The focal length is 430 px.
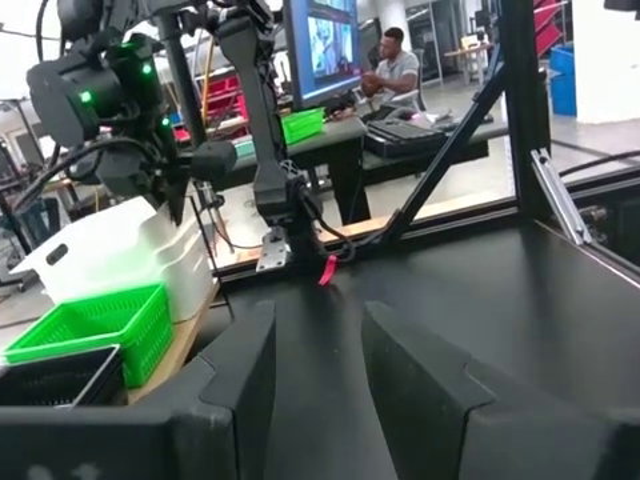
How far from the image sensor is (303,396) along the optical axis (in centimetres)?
43.0

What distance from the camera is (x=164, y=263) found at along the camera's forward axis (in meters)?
0.510

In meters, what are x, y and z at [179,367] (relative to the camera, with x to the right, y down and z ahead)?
(-0.160, 0.144, 0.474)

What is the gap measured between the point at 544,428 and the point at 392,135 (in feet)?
3.588

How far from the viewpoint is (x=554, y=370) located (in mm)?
392

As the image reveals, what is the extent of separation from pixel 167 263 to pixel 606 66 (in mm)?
4155

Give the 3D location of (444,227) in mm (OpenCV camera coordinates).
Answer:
(197, -20, 711)

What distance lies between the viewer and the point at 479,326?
1.548ft

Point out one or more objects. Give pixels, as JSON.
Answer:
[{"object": "person", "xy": [387, 67]}]

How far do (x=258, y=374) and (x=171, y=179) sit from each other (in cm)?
45.6

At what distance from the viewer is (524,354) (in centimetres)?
41.9

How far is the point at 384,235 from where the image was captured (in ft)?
2.282

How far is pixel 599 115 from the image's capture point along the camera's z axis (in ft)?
12.316

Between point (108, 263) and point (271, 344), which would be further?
point (108, 263)

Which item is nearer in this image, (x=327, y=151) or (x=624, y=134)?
(x=327, y=151)

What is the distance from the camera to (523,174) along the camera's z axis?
666mm

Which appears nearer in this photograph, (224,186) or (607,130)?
(224,186)

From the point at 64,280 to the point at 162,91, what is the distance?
0.881ft
